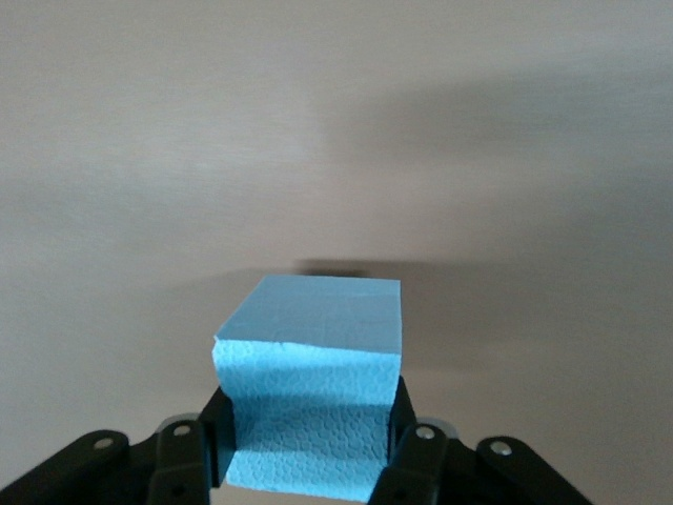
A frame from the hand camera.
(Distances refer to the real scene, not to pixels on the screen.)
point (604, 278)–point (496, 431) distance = 9.8cm
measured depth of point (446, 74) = 17.5cm
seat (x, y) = not visible
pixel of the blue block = (312, 384)
